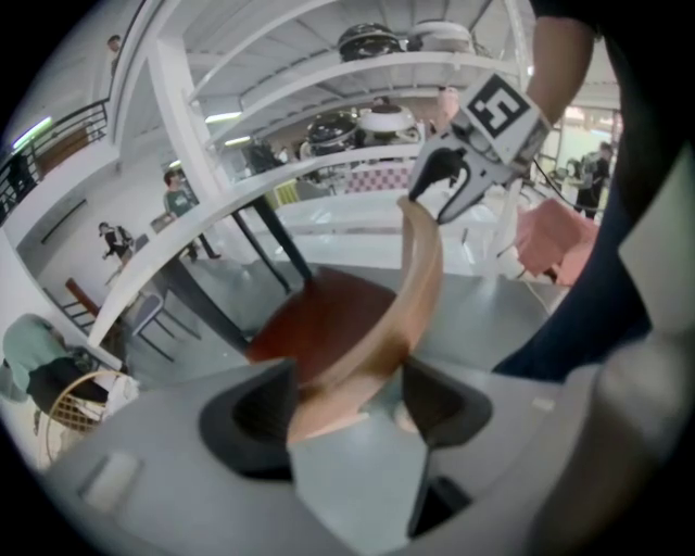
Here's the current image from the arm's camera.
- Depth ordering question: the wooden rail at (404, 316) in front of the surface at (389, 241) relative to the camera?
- yes
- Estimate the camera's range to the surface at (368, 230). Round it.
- It's 184 centimetres away.
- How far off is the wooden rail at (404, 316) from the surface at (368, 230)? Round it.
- About 185 centimetres apart.
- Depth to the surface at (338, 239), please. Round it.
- About 178 centimetres.
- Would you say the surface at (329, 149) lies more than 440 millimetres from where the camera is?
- yes
